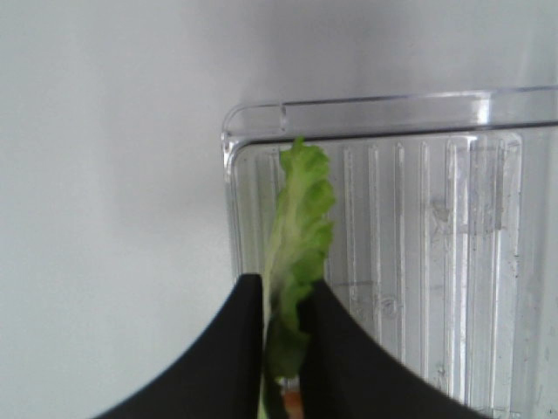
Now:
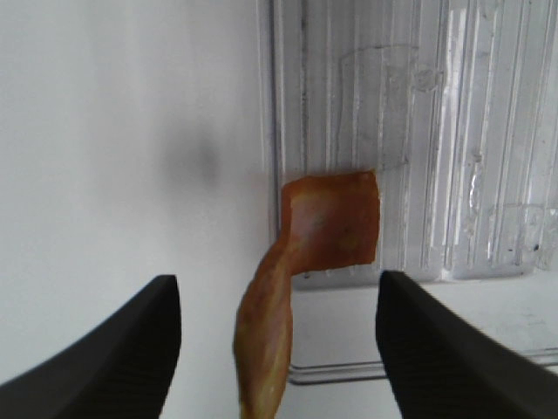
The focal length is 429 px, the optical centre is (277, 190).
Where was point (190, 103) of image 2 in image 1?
[185, 336]
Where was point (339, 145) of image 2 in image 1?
hidden
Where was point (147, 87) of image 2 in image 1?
[148, 326]
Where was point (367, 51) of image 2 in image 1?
[335, 289]
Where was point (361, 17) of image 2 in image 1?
[328, 263]
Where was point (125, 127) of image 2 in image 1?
[129, 358]
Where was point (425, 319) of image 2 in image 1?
on the gripper
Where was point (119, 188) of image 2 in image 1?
hidden
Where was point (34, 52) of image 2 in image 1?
[55, 304]
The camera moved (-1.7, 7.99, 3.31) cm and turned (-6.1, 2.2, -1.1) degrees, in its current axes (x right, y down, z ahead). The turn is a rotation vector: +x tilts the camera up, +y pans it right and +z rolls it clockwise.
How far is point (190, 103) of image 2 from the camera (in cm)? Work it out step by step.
In image 1: (185, 336)
Lens distortion: small
With the camera's turn undone = (185, 336) rotated by (6.1, -2.2, 1.1) degrees = (168, 286)
Shift in y = 286 - 103 = 183 px
Pixels from centre = 286 - 190 = 96 px
Depth = (focal length * move down - pixels from centre * move ahead) / shift = (429 * 7.99 - 96 * 3.31) / 183 = (3427.71 - 317.76) / 183 = 3109.95 / 183 = 17.0 cm
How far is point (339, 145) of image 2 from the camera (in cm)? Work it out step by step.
In image 1: hidden, so can't triangulate
Depth ~ 18.1 cm
